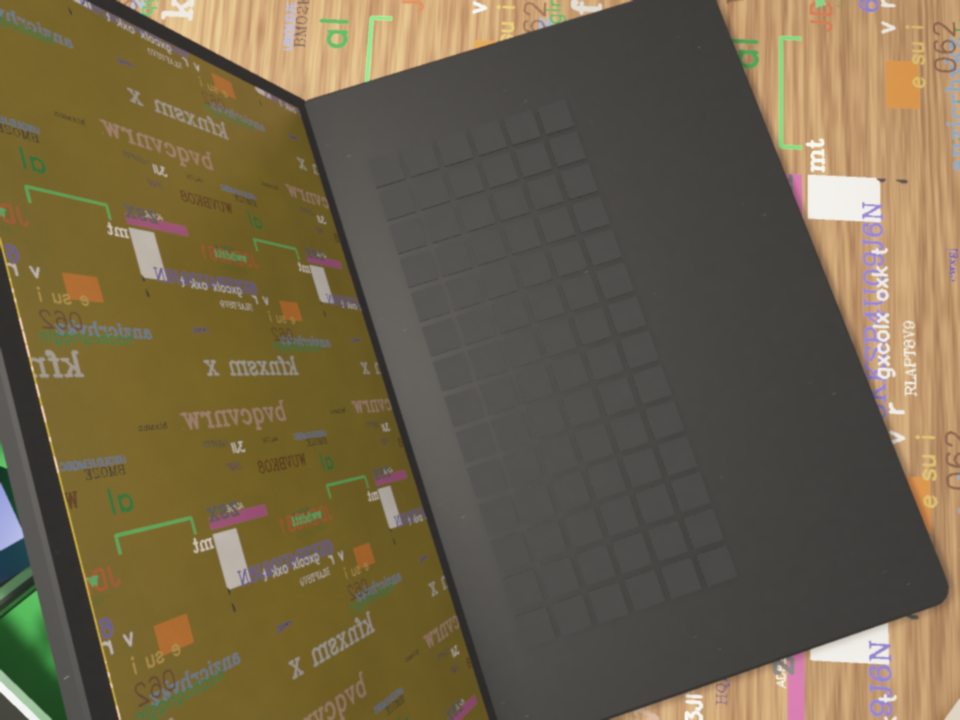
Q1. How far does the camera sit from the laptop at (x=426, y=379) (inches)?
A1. About 16.5 in

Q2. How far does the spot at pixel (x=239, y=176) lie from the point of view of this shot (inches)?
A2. About 14.1 in

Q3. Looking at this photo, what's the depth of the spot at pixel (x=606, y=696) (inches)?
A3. About 15.6 in

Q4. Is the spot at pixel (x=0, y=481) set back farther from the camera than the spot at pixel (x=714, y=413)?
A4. Nope

